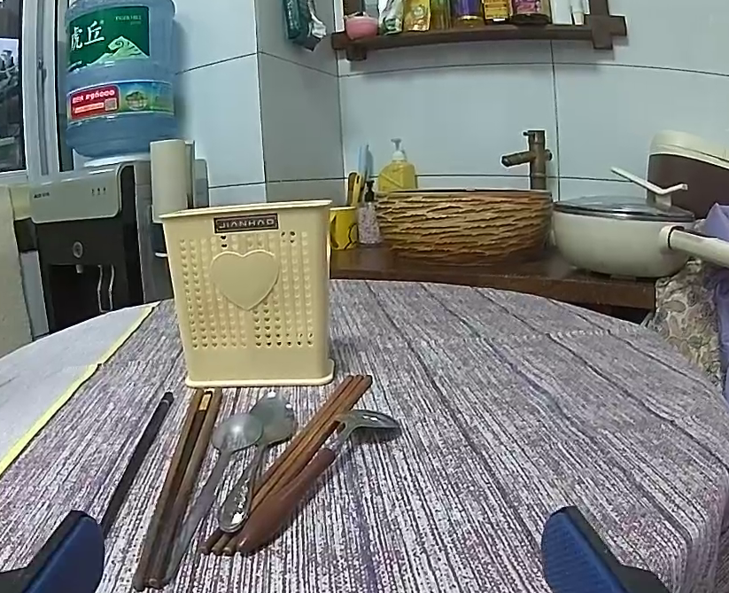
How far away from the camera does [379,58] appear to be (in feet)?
4.633

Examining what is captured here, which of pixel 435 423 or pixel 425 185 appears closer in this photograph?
pixel 435 423

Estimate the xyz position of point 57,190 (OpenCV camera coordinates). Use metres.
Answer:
(-0.650, -0.245, 1.024)

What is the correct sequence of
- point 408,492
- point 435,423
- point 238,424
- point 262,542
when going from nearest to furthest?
point 262,542
point 408,492
point 238,424
point 435,423

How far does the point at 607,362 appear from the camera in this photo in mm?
498

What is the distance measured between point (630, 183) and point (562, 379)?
38.95 inches

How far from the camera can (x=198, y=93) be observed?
118.0cm

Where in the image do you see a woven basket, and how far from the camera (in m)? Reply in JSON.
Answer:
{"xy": [462, 225], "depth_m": 0.999}

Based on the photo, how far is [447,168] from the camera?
140.5 centimetres

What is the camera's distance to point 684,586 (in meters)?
0.221

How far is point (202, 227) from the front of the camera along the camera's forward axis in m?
0.432

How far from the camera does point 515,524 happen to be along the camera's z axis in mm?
260

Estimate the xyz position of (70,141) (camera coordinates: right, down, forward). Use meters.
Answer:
(-0.644, -0.364, 1.060)

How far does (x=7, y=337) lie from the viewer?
1.049 meters

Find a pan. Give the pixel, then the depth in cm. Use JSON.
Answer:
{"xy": [622, 238], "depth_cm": 84.9}

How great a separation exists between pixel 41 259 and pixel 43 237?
0.190ft

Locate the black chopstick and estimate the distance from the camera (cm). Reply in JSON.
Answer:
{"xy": [136, 464], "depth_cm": 32.6}

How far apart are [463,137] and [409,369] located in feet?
3.354

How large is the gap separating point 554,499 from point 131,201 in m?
0.957
